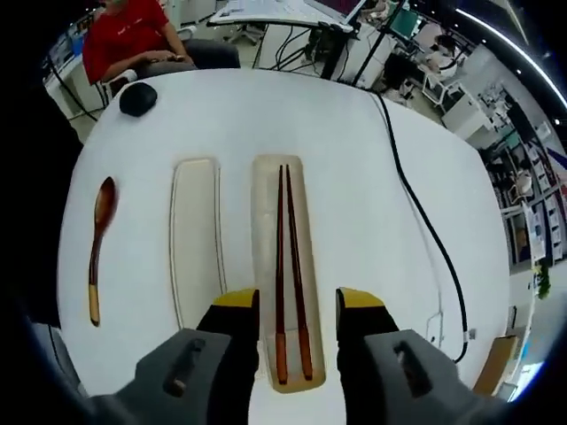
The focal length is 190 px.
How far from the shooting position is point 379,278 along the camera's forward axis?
0.19 m

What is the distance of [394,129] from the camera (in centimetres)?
30.3

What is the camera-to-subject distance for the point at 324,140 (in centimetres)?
24.6

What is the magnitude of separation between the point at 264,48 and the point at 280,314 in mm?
2067

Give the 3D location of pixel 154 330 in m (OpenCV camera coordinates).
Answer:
(-0.140, 0.124, 0.118)

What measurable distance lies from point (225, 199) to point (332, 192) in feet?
0.40

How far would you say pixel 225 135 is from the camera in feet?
0.71

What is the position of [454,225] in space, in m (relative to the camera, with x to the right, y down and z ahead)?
(0.301, 0.034, 0.254)

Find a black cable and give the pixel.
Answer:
[431, 227]

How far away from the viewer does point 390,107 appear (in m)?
0.34

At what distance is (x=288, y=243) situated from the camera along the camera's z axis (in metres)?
0.18

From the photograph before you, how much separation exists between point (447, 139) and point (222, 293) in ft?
2.06

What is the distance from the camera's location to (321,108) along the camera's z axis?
273 millimetres

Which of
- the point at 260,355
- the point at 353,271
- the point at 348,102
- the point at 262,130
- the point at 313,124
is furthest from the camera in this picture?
the point at 348,102

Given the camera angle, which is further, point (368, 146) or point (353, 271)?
point (368, 146)

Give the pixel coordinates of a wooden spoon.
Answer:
[99, 239]

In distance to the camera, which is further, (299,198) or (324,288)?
(299,198)

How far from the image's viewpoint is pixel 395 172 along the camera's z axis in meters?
0.26

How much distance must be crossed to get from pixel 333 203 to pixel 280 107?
0.17 m
